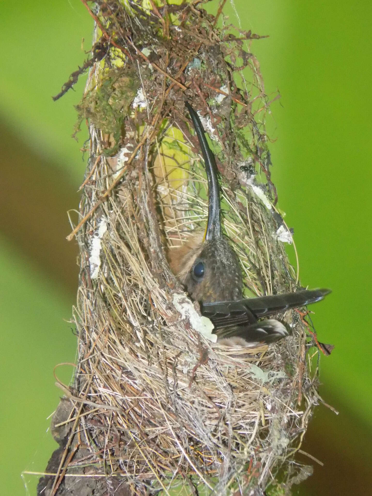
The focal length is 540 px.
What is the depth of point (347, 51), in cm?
15.7
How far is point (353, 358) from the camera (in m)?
0.167
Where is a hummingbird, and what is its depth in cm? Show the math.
Pixel: (226, 276)
Edges: (186, 101), (258, 344)
Span in pixels = √((258 - 186)² + (344 - 101)²) = 253 px
Actual span ≈ 6.2 cm
Depth = focal length · actual span / span in pixels = 540 · 6.2 / 253 = 13.2 cm
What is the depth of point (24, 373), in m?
0.138
